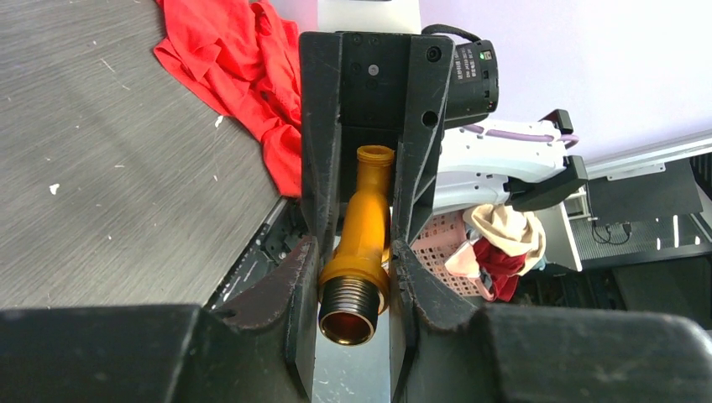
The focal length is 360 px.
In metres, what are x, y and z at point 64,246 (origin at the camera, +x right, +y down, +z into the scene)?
(-0.258, 0.038, 0.318)

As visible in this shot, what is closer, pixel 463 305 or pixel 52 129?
pixel 463 305

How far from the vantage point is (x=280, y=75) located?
0.596 metres

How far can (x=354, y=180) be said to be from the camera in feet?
0.727

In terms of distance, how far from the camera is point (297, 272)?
10.3cm

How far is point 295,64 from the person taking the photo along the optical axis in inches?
25.41

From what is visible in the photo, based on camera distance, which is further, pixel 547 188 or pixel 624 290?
pixel 624 290

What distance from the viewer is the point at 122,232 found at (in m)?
0.364

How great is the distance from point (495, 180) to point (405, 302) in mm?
435

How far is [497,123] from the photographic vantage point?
0.385m

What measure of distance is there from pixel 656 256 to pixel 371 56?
604.4 centimetres

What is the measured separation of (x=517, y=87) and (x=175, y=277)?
2.143ft

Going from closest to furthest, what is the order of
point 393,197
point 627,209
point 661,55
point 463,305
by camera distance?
point 463,305, point 393,197, point 661,55, point 627,209

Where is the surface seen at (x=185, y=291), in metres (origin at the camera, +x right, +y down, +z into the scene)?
(-0.193, 0.100, 0.411)

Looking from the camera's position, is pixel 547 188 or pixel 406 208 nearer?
pixel 406 208

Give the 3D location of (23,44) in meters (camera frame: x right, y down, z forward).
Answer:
(-0.302, -0.145, 0.328)

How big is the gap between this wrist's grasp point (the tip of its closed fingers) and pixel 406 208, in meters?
0.034

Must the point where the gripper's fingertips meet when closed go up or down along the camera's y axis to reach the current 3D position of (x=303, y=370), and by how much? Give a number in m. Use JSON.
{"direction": "down", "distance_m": 0.024}

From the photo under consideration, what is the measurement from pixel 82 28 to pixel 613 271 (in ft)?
19.387

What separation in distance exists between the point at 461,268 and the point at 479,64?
71.5 cm

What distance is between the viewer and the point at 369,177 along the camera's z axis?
0.592 feet

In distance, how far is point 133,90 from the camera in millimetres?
411

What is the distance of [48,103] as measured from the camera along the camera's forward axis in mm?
333

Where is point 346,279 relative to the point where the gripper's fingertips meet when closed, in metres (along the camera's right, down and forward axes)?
(-0.001, 0.008, -0.025)

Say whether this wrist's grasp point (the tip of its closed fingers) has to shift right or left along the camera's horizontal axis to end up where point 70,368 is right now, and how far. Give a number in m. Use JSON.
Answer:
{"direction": "left", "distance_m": 0.022}

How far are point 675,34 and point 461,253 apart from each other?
56.1cm

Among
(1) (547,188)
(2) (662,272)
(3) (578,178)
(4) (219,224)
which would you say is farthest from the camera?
(2) (662,272)
